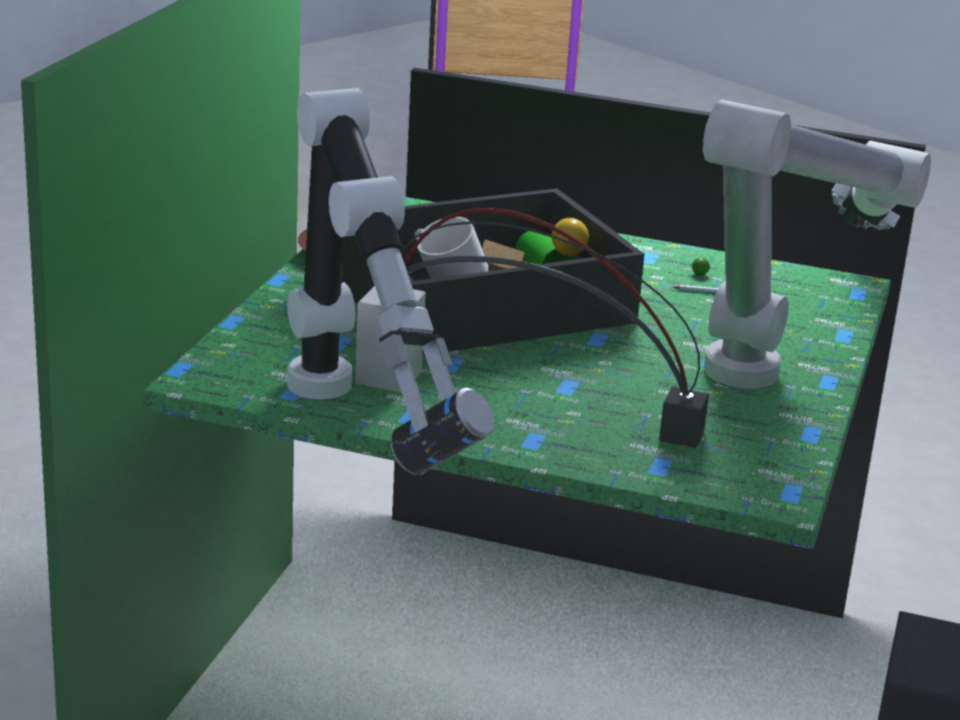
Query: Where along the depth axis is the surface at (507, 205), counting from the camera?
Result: About 9.9 feet from the camera.
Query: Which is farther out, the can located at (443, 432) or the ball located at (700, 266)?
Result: The ball, I'd say.
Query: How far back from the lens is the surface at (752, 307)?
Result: Around 8.6 feet.
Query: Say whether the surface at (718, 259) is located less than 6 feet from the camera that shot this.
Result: No.
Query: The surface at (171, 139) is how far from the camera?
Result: Somewhere near 9.3 feet.
